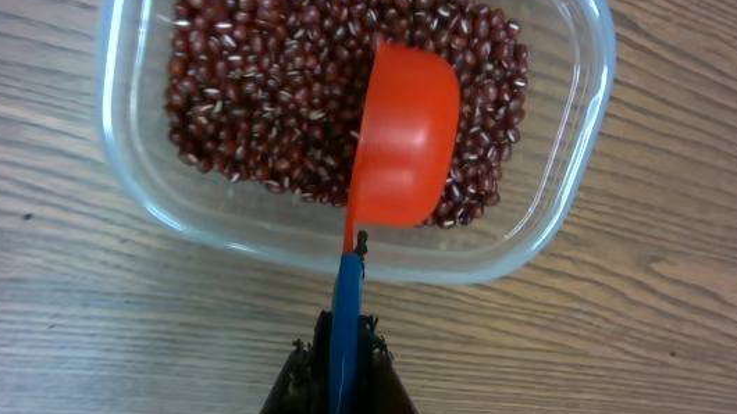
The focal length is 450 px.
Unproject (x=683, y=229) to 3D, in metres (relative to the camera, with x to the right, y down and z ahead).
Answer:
(0.195, 0.014, 0.284)

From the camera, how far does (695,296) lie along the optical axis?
0.992ft

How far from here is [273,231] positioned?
0.703ft

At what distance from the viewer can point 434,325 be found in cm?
25.3

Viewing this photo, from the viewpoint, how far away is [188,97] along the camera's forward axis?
0.497ft

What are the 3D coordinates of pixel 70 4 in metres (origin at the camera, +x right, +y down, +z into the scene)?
(-0.116, -0.078, 0.170)

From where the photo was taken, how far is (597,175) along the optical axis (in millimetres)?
257

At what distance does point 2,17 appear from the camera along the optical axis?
0.543 ft

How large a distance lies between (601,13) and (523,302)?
0.547ft

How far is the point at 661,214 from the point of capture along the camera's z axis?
0.28 m

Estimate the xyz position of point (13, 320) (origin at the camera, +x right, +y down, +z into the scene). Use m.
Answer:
(-0.158, 0.050, 0.193)

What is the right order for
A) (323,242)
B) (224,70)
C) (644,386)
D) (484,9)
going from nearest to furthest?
(224,70)
(484,9)
(323,242)
(644,386)

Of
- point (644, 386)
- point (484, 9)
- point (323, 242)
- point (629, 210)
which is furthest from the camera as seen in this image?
point (644, 386)

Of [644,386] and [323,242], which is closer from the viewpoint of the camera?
[323,242]

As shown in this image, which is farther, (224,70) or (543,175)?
(543,175)

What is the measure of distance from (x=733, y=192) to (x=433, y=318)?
0.21 m

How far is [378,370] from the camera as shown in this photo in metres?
0.08

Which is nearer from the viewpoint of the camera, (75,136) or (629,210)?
(75,136)

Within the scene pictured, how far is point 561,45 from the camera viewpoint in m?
0.23

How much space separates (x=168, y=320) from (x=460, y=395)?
172 millimetres

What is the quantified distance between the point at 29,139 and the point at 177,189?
0.06 meters

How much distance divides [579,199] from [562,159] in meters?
0.03

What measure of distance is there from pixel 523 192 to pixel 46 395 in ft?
0.84
